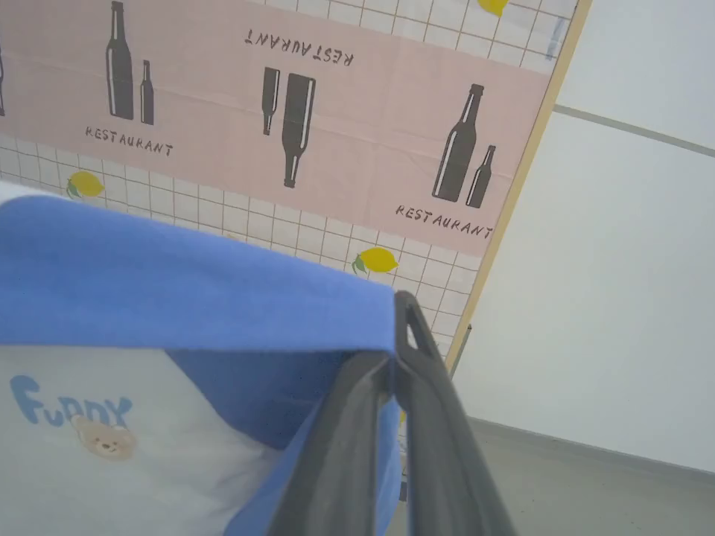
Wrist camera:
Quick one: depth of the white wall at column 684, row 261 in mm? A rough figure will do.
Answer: about 753 millimetres
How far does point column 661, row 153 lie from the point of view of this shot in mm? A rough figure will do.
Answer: about 676 millimetres
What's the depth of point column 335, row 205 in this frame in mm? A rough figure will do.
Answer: about 676 millimetres
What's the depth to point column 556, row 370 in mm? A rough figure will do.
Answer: about 922 millimetres
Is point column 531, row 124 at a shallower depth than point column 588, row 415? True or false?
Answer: true
